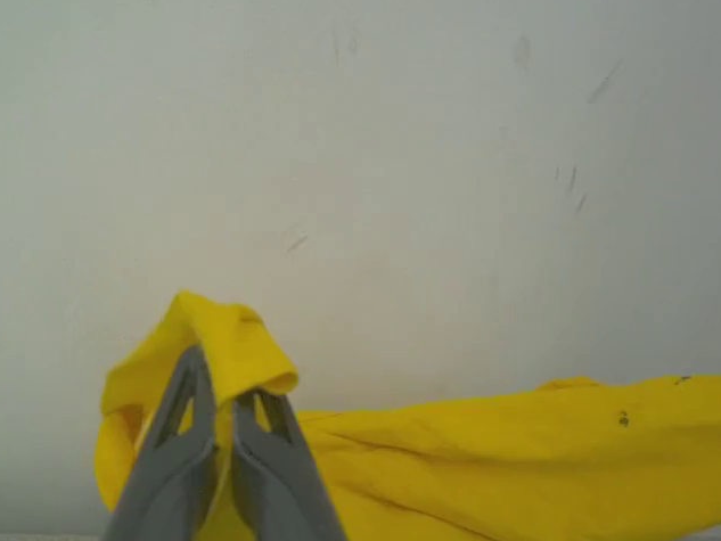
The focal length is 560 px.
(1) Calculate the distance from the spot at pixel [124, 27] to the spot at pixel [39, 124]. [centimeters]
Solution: 5.9 cm
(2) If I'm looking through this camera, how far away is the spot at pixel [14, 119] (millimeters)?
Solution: 227 mm
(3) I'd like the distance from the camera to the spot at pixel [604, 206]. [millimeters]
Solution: 385 mm
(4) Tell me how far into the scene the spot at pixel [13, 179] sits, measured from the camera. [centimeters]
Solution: 23.8 cm
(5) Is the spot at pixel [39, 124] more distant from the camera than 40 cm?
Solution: no
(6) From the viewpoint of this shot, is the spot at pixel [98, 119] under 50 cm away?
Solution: yes
